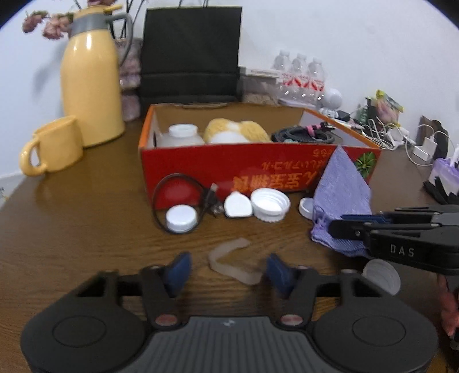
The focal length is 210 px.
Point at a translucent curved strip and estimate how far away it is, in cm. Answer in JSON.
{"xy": [217, 261], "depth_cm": 17.5}
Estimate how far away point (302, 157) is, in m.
0.222
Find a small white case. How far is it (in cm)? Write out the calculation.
Position in the image: (237, 205)
Edge pixels: (223, 205), (251, 203)
Size in pixels = √((251 − 223)² + (205 − 203)²) = 28 px
True size ≈ 2.9 cm
Distance = focal length × true size / size in pixels = 210 × 2.9 / 28 = 21.8 cm
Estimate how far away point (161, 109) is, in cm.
35.0
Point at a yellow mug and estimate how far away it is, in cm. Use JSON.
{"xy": [54, 146], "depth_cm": 26.1}
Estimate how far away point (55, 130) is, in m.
0.250
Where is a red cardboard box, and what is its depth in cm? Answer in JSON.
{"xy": [218, 161], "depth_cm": 19.9}
